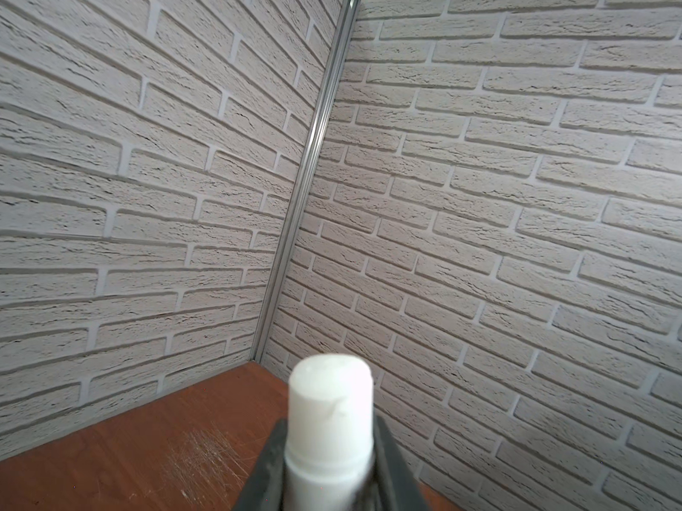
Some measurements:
(1) In this picture, how far from the camera is the point at x=474, y=261 in m?
Solution: 0.607
(2) Please report how much more distance separates the camera from the point at x=426, y=51 than from the point at x=642, y=320. I need it in m.
Solution: 0.163
(3) How far off is the point at x=95, y=110 from whoever took this picture in m?
Solution: 0.384
(4) Who's closer to the camera, the point at x=142, y=420 or the point at x=316, y=231?
Solution: point at x=142, y=420
(5) Depth of the point at x=359, y=230 from the viewer in m?
Solution: 0.726
(6) Estimate, in the real 3D scene, the distance from the point at x=359, y=230 to the point at x=95, y=110. I need it in m.
Solution: 0.524
